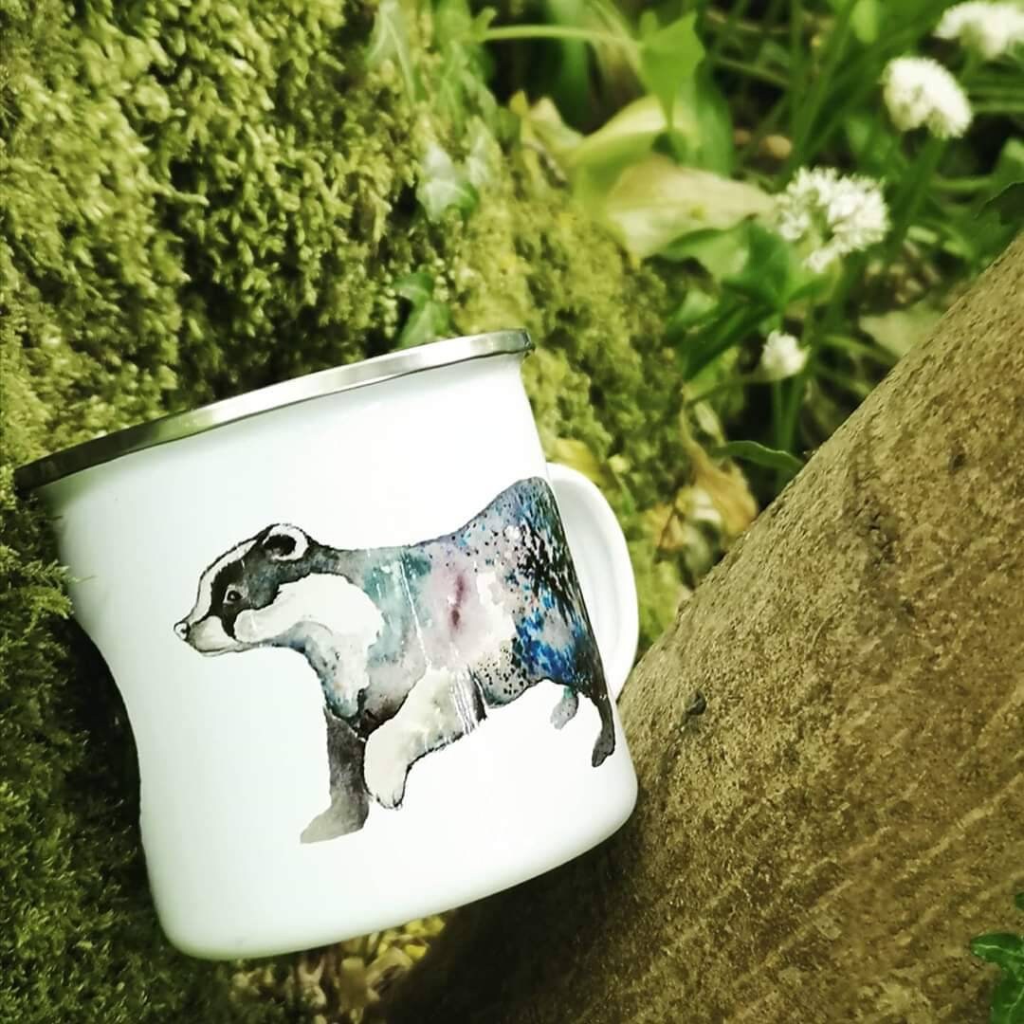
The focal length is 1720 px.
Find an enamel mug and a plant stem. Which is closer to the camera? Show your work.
Enamel mug: at (351, 643), depth ≈ 26.4 cm
Plant stem: at (555, 35), depth ≈ 40.4 cm
Depths: 26.4 < 40.4
Closer: enamel mug
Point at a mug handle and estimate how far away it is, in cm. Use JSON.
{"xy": [601, 571], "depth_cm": 31.5}
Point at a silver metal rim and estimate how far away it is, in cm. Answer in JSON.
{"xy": [268, 402], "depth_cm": 25.6}
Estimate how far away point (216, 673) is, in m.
0.265
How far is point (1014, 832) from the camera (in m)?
0.258
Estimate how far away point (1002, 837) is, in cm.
25.8
